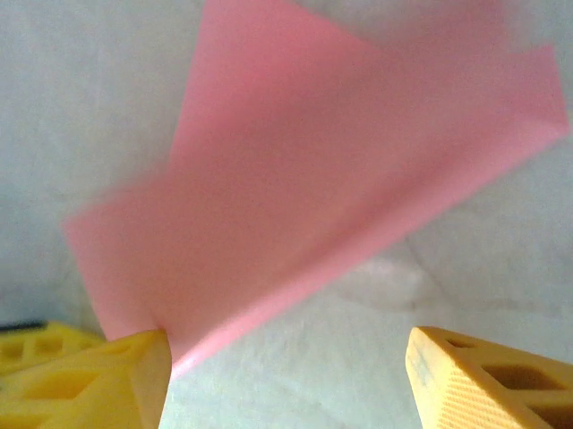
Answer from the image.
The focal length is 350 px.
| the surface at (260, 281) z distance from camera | 4.4in |
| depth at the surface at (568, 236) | 3.0in |
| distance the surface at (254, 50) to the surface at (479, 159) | 2.3in |
